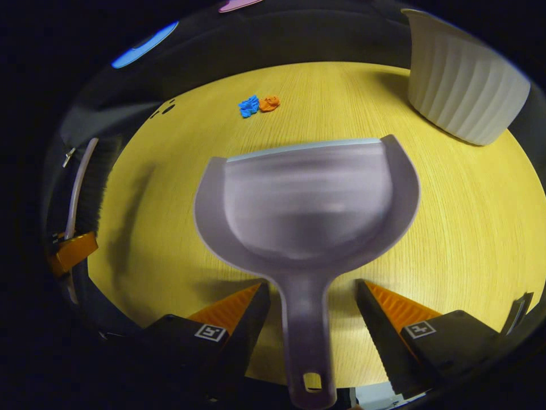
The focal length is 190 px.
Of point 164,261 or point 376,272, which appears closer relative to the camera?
point 376,272

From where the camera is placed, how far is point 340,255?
0.146 m

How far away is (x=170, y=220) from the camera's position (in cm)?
23.7

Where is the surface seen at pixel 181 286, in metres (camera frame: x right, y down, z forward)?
(-0.123, 0.113, 0.190)

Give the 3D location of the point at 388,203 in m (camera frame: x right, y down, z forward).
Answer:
(0.109, -0.002, 0.148)

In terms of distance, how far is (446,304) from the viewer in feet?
0.296

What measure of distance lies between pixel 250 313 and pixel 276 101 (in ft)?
1.047

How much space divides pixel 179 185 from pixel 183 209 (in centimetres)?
5.2

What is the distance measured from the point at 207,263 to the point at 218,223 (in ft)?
0.192

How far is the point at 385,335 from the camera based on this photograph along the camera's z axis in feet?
0.202

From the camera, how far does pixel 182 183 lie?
258mm

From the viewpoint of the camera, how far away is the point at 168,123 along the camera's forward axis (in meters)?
0.400

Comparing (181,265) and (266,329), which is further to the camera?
(181,265)

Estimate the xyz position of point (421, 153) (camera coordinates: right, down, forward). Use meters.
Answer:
(0.184, -0.079, 0.166)

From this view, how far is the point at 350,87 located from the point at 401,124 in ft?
0.483

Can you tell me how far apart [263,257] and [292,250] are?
0.028m

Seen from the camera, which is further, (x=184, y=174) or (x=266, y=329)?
(x=184, y=174)

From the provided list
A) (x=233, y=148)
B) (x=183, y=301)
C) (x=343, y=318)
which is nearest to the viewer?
(x=343, y=318)

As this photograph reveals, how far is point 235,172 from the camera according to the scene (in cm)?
20.5

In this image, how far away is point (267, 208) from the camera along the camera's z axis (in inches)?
7.32

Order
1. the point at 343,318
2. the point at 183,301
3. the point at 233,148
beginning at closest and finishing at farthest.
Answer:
the point at 343,318
the point at 183,301
the point at 233,148

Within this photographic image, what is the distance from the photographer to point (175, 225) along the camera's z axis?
0.753 feet

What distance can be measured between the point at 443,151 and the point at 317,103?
217 mm
